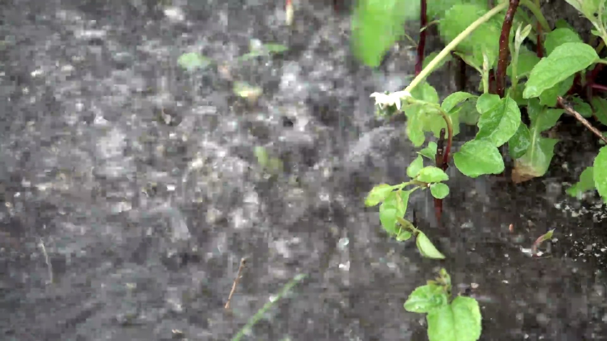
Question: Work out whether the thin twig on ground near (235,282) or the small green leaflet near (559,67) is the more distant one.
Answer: the thin twig on ground

